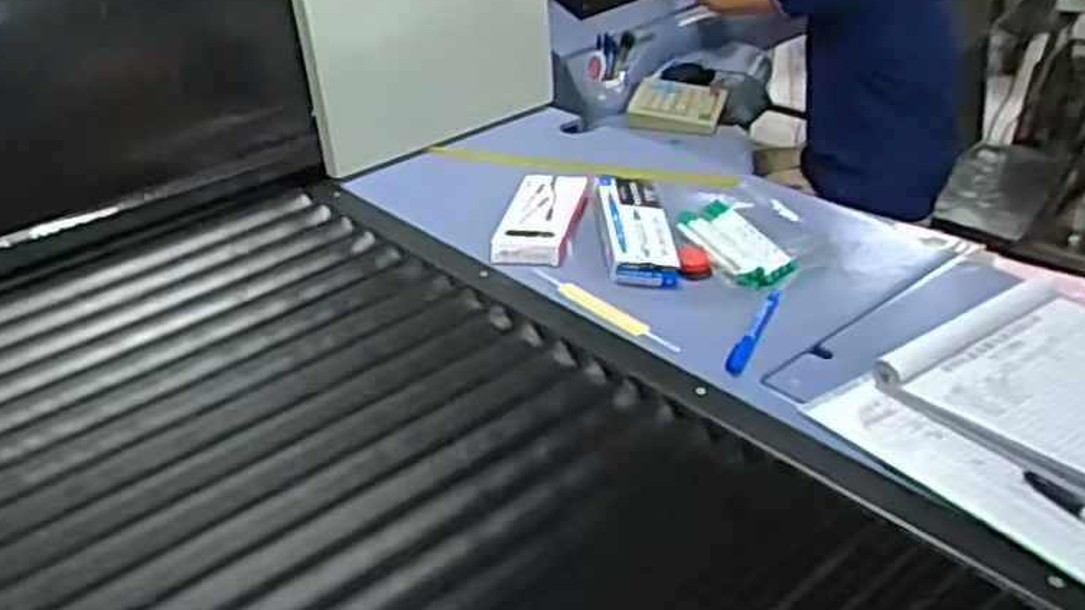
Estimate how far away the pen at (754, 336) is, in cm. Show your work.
Edges: (775, 289), (729, 374)
True size across the view ≈ 8.4 cm
Size in pixels = √((775 - 729)² + (374 - 289)²) = 97 px
Focal length ≈ 930 px
Distance from the camera = focal length × true size / size in pixels = 930 × 8.4 / 97 = 80.5 cm
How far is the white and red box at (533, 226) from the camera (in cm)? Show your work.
Edges: (490, 261), (588, 178)
True size across the view ≈ 13.8 cm
Size in pixels = √((588 - 490)² + (261 - 178)²) = 128 px
Distance from the camera = focal length × true size / size in pixels = 930 × 13.8 / 128 = 100.3 cm
